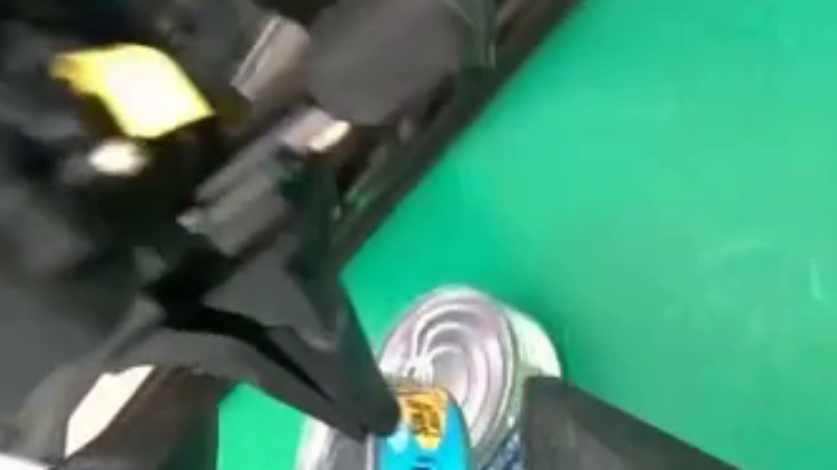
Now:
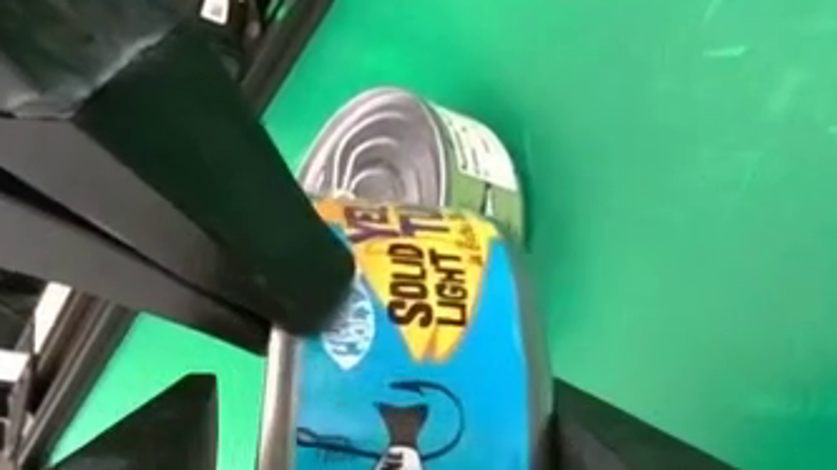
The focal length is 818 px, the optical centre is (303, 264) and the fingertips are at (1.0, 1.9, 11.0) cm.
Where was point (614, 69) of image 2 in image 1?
[636, 294]
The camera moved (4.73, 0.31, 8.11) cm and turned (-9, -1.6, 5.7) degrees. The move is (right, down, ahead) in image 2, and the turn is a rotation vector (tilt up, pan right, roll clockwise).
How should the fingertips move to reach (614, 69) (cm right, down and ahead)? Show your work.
Same point in image 1: (636, 294)
Lens distortion: small
Corrected for the turn = (636, 294) rotated by (9, 1.6, -5.7) degrees = (661, 130)
Shift in y = 130 - 69 = 61 px
Pixels from centre = 130 - 264 = -134 px
Depth = (focal length × move down - pixels from centre × move ahead) / shift = (818 × 0.31 - (-134) × 8.11) / 61 = (253.58 - (-1086.74)) / 61 = 1340.32 / 61 = 22.0 cm
Right of the camera = (x - centre x) × depth / focal length = (614 - 303) × 22.0 / 818 = 8.4 cm
Down from the camera = (y - centre y) × depth / focal length = (69 - 264) × 22.0 / 818 = -5.2 cm
Offset = (right, down, depth) - fingertips = (8.4, -5.2, 22.0) - (1.0, 1.9, 11.0) = (7.4, -7.1, 11.0) cm
Between the fingers? no
